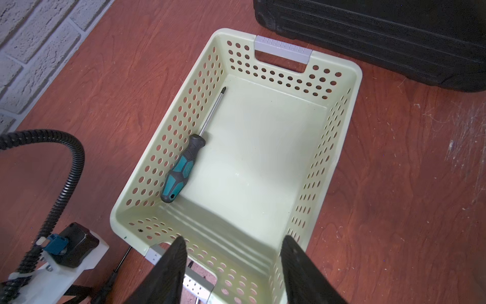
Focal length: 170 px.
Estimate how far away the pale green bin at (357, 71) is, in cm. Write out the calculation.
True size ~ 28.8 cm
Edges: (196, 262), (281, 41)
Size in the image = sqrt((281 - 196)**2 + (262 - 41)**2) = 237 px
Distance from the camera = focal length * true size / size in the image = 170 * 28.8 / 237 = 20.7 cm
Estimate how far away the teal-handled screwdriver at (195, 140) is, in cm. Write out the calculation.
True size ~ 19.1 cm
Edges: (165, 202), (218, 96)
Size in the image = sqrt((218 - 165)**2 + (202 - 96)**2) = 119 px
Distance from the camera = focal length * true size / size in the image = 170 * 19.1 / 119 = 27.3 cm
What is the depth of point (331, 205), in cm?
24.5
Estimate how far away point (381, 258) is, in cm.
22.2
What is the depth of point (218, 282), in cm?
18.1
